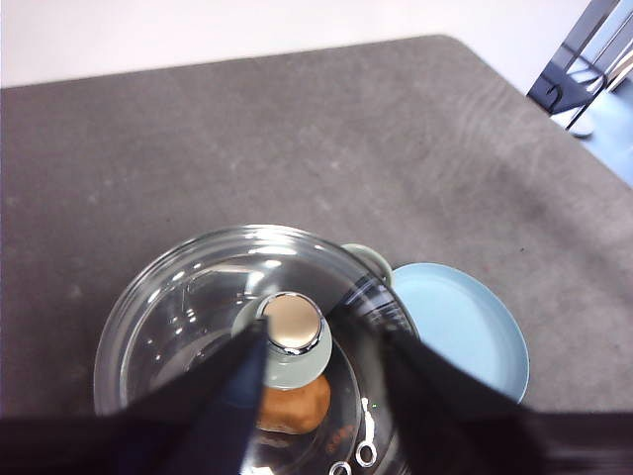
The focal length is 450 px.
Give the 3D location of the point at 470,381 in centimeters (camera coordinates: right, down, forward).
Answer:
(2.9, 2.9, 9.0)

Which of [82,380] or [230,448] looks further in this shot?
[82,380]

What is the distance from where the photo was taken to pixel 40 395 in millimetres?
404

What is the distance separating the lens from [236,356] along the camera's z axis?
0.102 metres

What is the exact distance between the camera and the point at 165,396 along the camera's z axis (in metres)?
0.085

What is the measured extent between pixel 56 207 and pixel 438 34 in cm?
90.3

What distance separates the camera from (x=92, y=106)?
628 mm

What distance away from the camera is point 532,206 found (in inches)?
29.48

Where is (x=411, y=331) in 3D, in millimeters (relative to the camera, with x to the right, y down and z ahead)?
(74, 79, 380)

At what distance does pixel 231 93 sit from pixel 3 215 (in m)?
0.370

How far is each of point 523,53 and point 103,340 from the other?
56.65 inches

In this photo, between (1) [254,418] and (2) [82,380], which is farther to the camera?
(2) [82,380]

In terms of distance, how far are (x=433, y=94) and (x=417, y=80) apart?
1.82 inches

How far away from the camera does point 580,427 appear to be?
0.055m

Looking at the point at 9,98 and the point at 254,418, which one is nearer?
the point at 254,418

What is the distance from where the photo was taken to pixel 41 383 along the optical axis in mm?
410

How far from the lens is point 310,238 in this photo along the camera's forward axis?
413mm

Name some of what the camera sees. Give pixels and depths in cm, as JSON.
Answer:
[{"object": "orange-brown potato", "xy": [293, 409], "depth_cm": 33.5}, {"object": "lid", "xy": [187, 297], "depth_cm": 35.7}]
